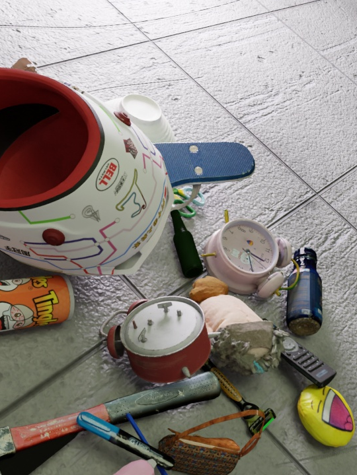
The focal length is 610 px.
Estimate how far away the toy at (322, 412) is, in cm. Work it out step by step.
Opposite edges: (327, 386), (327, 446)
Physical size ~ 8.5 cm
Size in the image = 446 - 386 = 60 px
Distance from the camera = focal length * physical size / size in the image = 610 * 8.5 / 60 = 86.4 cm
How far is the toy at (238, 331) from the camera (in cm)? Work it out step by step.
Opposite edges: (189, 293), (278, 365)
Physical size ~ 16.2 cm
Size in the image = sqrt((278 - 189)**2 + (365 - 293)**2) = 114 px
Distance from the camera = focal length * physical size / size in the image = 610 * 16.2 / 114 = 86.7 cm
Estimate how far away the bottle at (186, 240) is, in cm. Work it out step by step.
Opposite edges: (175, 209), (195, 278)
Physical size ~ 11.3 cm
Size in the image = sqrt((195 - 175)**2 + (278 - 209)**2) = 72 px
Distance from the camera = focal length * physical size / size in the image = 610 * 11.3 / 72 = 95.7 cm
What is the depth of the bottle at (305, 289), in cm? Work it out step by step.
Opposite edges: (304, 247), (304, 336)
Physical size ~ 14.6 cm
Size in the image = 336 - 247 = 89 px
Distance from the camera = focal length * physical size / size in the image = 610 * 14.6 / 89 = 100.1 cm
